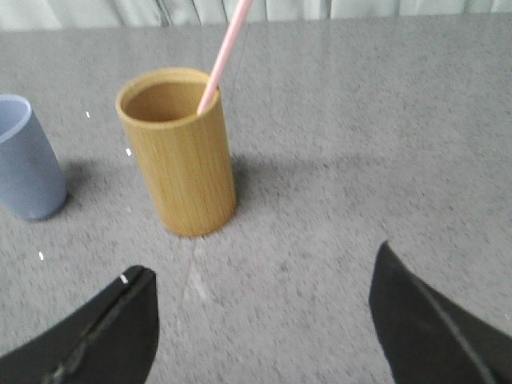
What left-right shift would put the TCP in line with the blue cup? 213 mm left
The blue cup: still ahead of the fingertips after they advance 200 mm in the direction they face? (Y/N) Y
